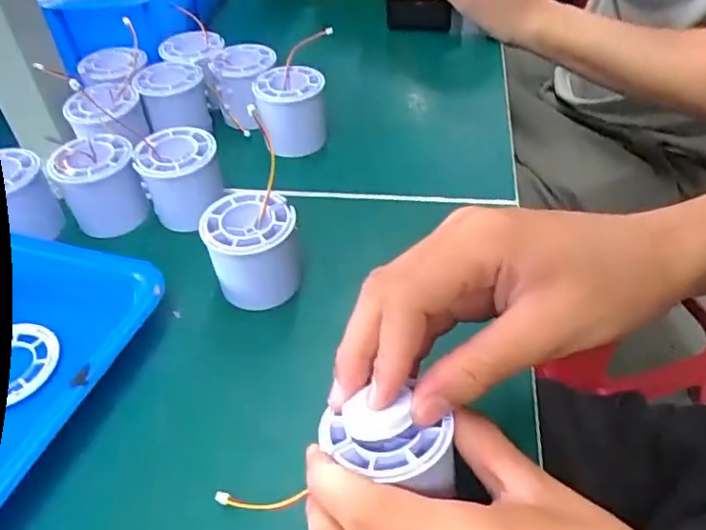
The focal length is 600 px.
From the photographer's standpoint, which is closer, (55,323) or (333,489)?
(333,489)

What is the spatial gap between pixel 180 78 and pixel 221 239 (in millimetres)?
196

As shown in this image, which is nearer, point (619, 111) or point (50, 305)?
point (50, 305)

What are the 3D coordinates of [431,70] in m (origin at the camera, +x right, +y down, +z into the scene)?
(0.080, -0.199, 0.613)

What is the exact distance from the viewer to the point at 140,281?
35.9 cm

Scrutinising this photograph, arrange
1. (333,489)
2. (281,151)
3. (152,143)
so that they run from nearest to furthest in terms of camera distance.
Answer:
(333,489)
(152,143)
(281,151)

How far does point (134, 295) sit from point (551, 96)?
705mm

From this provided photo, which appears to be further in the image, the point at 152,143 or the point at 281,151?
the point at 281,151

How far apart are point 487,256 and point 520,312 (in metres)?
0.03

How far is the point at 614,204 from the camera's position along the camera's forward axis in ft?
2.33

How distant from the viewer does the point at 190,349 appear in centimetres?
35.4

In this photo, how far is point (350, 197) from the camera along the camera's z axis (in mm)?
441

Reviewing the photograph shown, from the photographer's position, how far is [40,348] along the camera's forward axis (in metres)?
0.35

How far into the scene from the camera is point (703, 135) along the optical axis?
0.71 metres

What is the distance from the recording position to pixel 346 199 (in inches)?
17.26

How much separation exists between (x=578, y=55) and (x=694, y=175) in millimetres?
228

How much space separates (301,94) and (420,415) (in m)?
0.29

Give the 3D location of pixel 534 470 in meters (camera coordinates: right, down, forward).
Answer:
(0.070, 0.080, 0.233)

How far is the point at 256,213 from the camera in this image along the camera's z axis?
0.36 m

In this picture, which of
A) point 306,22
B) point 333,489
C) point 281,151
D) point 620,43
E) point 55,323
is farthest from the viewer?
point 306,22

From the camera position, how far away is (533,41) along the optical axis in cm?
60.8

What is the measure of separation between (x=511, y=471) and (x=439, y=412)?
35mm

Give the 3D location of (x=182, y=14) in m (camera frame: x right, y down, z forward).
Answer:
(-0.155, -0.227, 0.547)
